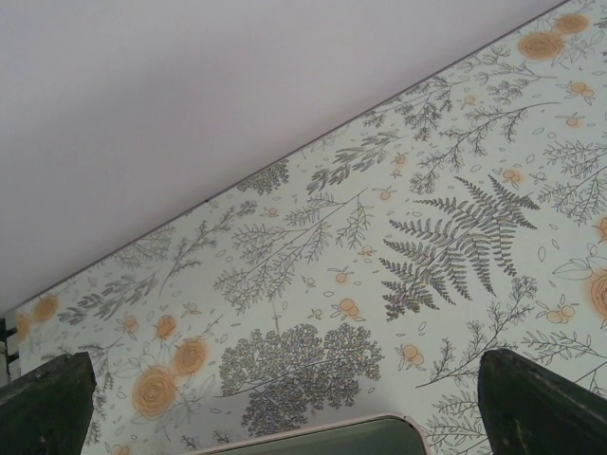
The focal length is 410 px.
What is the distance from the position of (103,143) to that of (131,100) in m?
0.046

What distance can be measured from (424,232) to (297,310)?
0.414ft

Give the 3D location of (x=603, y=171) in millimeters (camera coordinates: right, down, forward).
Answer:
(245, -46, 351)

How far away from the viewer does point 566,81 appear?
15.72 inches

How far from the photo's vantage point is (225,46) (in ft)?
1.037

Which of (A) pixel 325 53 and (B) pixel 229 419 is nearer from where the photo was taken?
(B) pixel 229 419

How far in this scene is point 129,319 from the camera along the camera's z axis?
1.221 ft

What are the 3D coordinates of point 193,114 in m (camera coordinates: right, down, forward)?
(-0.096, -0.098, 0.350)

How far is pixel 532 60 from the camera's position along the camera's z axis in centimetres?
42.0

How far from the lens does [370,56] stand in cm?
39.1

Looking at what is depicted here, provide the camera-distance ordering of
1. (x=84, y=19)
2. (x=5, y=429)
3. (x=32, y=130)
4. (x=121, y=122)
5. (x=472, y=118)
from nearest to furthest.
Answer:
(x=5, y=429), (x=84, y=19), (x=32, y=130), (x=121, y=122), (x=472, y=118)

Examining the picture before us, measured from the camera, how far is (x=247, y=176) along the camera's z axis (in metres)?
0.425

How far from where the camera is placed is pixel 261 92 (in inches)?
14.36

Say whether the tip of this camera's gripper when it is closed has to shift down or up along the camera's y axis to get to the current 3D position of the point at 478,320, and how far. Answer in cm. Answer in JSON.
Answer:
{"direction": "down", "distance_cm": 3.5}

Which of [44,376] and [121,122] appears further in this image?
[121,122]

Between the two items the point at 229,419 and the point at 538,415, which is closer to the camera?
the point at 538,415

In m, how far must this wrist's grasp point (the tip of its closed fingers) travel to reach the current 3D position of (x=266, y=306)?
0.261

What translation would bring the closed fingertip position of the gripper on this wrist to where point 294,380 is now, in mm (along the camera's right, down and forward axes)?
(-3, 85, 224)

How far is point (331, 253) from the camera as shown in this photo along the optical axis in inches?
14.32

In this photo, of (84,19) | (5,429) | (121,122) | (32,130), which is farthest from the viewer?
(121,122)

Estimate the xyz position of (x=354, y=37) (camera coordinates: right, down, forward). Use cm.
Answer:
(4.5, -16.9, 36.7)

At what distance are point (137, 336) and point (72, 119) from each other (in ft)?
0.634

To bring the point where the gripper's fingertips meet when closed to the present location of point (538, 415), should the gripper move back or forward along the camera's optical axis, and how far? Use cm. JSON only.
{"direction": "back", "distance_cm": 2.0}

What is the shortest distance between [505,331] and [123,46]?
342 mm

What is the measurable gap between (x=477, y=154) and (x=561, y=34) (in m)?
0.172

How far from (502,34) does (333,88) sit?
20.0cm

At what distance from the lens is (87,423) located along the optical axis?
92 millimetres
